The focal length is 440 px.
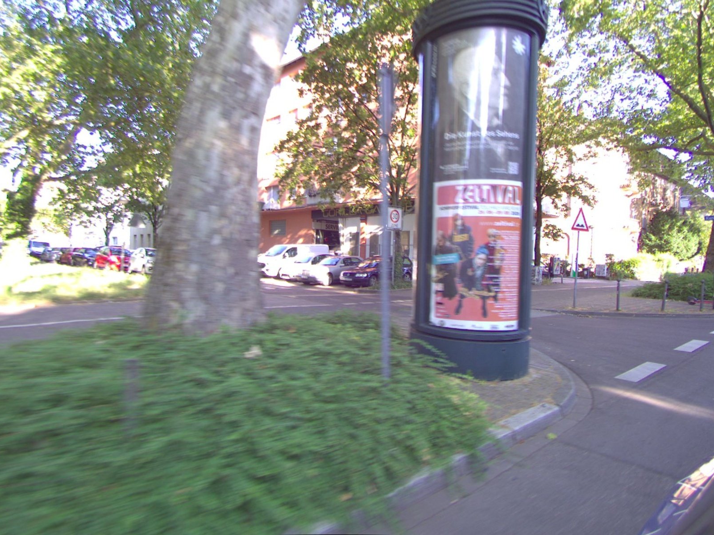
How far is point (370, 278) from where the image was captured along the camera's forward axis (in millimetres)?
20189

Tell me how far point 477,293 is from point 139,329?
11.9ft

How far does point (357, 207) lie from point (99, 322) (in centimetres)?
2023

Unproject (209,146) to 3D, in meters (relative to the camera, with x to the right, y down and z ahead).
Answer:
(-1.40, -1.11, 4.13)

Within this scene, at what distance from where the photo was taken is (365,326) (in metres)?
7.09

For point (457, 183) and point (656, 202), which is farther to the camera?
point (656, 202)

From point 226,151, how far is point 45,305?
8030mm

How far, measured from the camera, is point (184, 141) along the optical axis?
4.18 metres

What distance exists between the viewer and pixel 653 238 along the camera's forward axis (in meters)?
49.4

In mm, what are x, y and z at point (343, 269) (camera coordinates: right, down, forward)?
(-676, 67, 21498)

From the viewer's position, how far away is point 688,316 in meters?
12.6

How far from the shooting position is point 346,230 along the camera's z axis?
31.0 m

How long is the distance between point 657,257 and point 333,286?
4583cm

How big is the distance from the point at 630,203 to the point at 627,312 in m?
39.9

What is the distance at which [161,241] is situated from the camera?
4157mm

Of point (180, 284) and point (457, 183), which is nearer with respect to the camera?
point (180, 284)

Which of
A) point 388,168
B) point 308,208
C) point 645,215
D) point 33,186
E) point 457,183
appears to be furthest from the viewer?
point 645,215

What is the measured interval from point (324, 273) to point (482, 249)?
54.1 feet

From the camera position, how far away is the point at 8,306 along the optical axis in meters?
9.25

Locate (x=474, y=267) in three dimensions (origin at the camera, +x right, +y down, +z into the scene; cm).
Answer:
(137, 0, 526)

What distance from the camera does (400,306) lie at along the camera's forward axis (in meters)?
7.58

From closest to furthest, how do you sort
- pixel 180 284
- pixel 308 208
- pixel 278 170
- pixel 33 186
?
pixel 180 284, pixel 278 170, pixel 33 186, pixel 308 208

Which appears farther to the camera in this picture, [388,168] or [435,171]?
[435,171]
